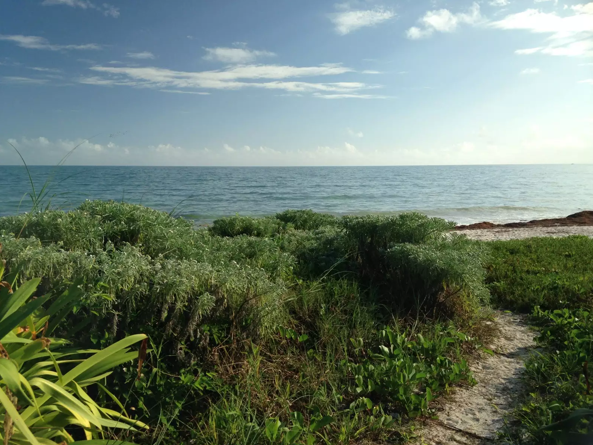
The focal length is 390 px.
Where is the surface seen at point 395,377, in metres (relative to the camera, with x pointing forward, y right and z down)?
(2.86, 0.72, 1.13)

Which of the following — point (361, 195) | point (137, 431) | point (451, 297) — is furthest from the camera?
point (361, 195)

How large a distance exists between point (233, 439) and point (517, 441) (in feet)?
5.73

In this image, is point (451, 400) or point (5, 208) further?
point (5, 208)

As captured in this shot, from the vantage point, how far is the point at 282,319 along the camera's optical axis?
132 inches

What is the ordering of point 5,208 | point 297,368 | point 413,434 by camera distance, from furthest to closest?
point 5,208 → point 297,368 → point 413,434

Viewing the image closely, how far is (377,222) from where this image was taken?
493cm

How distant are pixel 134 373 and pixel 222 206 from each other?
21322 millimetres

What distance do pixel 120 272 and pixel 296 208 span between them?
68.4 feet

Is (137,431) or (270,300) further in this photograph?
(270,300)

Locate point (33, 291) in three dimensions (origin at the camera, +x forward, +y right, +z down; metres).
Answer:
(2.19, -1.46, 0.38)

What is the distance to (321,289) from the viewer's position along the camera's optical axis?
161 inches

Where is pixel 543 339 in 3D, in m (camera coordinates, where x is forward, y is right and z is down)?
(3.83, 2.41, 1.14)

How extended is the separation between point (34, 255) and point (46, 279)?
0.19 m

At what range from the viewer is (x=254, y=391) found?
2748 millimetres

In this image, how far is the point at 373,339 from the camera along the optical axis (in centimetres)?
360

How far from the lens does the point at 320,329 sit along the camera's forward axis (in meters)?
3.53

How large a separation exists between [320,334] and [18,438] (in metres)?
2.23

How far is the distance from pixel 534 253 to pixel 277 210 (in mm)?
16649

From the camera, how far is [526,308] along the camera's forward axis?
16.0 ft

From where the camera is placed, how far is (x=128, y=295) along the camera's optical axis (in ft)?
8.89

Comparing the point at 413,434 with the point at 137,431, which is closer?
the point at 137,431

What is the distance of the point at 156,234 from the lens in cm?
370
